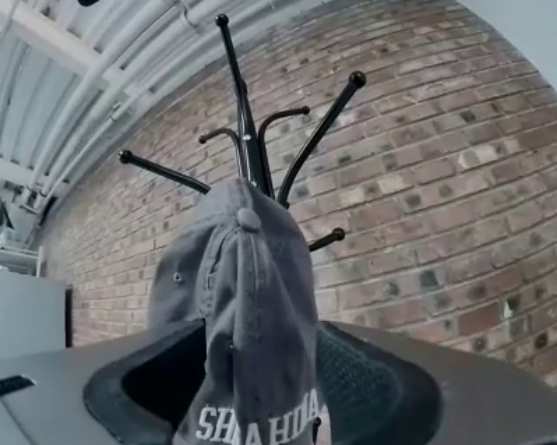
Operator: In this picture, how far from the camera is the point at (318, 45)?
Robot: Estimated at 27.7 inches.
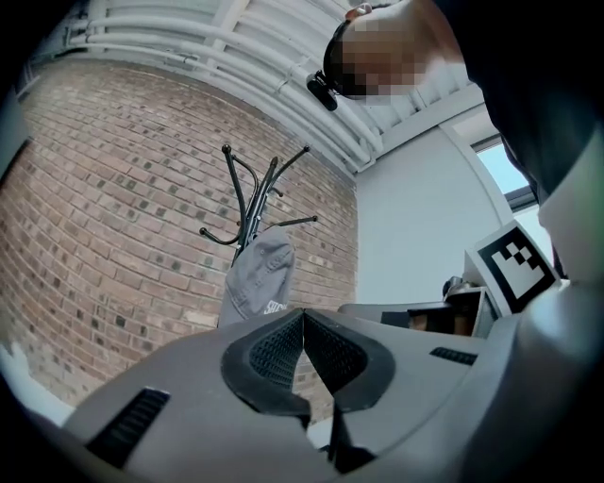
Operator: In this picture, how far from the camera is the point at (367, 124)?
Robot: Estimated at 47.0 inches.
